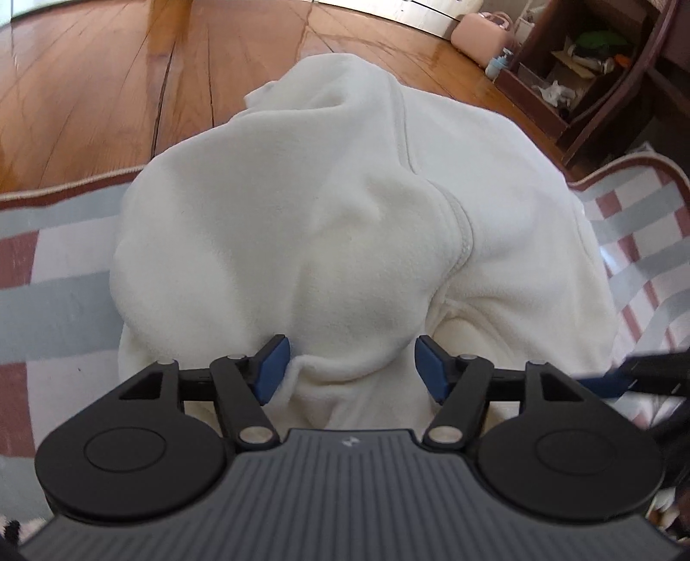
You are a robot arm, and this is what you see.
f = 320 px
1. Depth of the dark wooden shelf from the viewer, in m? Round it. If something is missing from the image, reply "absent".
It's 0.78 m away.
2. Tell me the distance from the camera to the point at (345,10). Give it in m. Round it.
Approximately 0.91 m.
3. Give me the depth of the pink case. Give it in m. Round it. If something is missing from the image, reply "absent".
It's about 0.95 m away.
